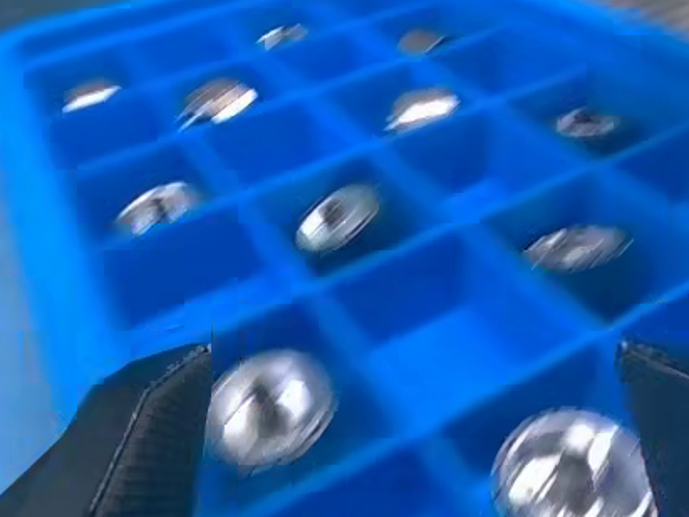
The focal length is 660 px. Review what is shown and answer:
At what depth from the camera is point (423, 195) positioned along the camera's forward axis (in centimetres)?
22.3

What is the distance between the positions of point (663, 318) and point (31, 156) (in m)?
0.214

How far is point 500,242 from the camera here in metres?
0.205

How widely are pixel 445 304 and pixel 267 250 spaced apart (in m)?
0.060

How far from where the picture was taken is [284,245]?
0.231 metres

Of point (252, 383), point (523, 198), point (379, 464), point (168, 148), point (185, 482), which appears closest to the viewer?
point (185, 482)

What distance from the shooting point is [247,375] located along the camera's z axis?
17.3cm

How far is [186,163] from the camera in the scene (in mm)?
267

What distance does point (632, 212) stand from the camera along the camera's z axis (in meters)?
0.208

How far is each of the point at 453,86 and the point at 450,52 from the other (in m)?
0.034

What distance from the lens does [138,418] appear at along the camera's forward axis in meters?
0.073

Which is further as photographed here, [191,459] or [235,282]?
[235,282]

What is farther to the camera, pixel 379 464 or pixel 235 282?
pixel 235 282

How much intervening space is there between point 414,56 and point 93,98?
0.492 feet

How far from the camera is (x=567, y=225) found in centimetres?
22.1

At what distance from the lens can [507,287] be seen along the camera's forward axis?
0.635 ft

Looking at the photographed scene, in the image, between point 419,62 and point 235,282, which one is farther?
point 419,62

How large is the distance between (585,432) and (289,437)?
2.78 inches

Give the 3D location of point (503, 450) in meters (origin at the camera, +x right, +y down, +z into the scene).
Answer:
(0.038, 0.046, 0.153)

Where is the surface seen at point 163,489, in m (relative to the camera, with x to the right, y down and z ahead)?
(-0.021, 0.027, 0.076)

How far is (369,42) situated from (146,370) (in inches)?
10.96

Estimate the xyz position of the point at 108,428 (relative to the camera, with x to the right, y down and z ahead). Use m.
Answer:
(-0.026, 0.019, 0.071)

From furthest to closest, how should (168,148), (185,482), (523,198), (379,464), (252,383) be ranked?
(168,148) > (523,198) > (252,383) > (379,464) > (185,482)
